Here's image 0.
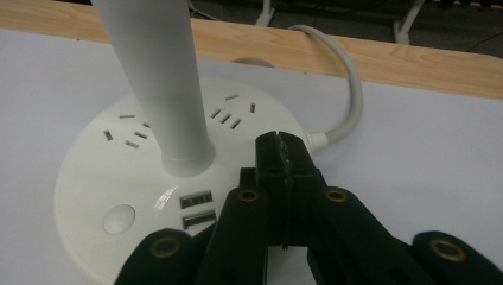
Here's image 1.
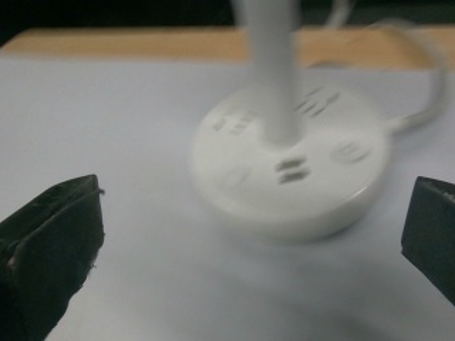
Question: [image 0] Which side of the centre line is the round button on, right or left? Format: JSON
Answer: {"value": "left"}

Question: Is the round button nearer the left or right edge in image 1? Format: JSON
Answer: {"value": "right"}

